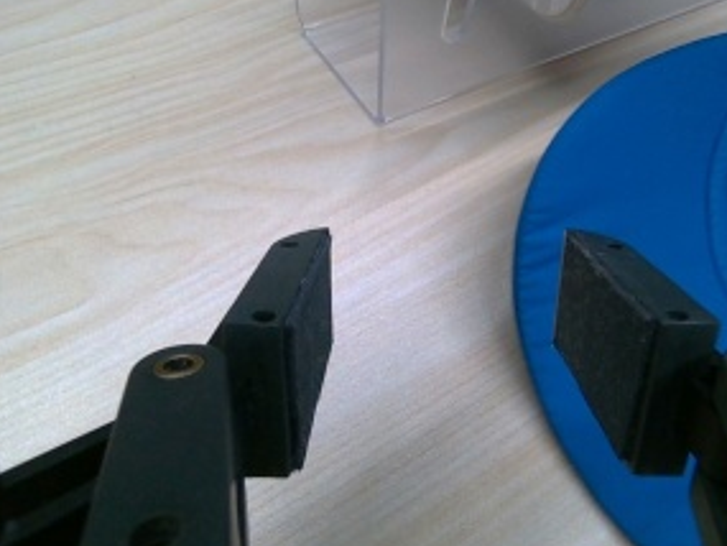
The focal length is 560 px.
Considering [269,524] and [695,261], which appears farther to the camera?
[695,261]

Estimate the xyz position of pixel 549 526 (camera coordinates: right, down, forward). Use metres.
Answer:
(0.044, 0.061, 0.128)

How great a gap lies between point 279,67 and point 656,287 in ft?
0.58

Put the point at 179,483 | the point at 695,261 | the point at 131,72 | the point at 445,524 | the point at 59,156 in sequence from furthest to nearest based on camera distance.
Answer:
the point at 131,72, the point at 59,156, the point at 695,261, the point at 445,524, the point at 179,483

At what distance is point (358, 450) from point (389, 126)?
116 mm

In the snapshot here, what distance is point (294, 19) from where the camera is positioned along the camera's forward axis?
0.766ft

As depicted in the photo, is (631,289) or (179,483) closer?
(179,483)

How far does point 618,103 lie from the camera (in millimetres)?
178

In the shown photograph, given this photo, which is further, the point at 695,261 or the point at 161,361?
the point at 695,261

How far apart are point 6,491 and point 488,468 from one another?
10.2 centimetres

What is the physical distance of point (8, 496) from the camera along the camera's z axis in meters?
0.07

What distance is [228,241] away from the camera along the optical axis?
0.565ft

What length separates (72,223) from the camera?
0.17 metres

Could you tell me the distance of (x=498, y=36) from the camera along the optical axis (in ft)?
0.63

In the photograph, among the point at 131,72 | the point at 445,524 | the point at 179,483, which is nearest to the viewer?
the point at 179,483

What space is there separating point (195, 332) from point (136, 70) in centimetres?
11.6

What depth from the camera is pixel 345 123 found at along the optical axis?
0.657 ft

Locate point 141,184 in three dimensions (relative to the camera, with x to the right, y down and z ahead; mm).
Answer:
(-71, -28, 184)

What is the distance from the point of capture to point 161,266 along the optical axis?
0.17 metres

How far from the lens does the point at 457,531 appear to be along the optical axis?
12.7 cm

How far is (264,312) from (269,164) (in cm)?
11.7

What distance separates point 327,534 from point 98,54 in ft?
0.63

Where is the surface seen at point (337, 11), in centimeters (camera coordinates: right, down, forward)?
(-1.0, -10.9, 23.2)
